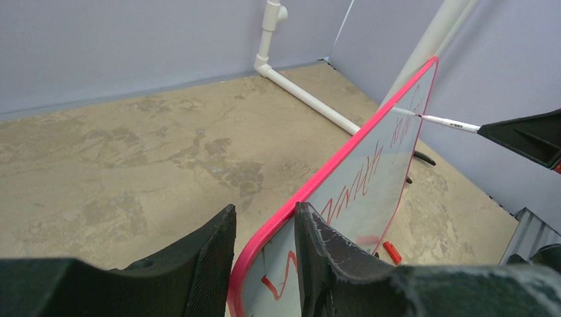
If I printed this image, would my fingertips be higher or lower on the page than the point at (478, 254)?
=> Higher.
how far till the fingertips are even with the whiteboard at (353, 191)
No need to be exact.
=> Approximately 61 mm.
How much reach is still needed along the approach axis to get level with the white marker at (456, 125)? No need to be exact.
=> Approximately 204 mm.
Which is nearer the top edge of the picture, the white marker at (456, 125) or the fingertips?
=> The white marker at (456, 125).
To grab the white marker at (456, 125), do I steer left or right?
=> Right.
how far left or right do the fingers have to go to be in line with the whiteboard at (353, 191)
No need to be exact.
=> 66 mm right.
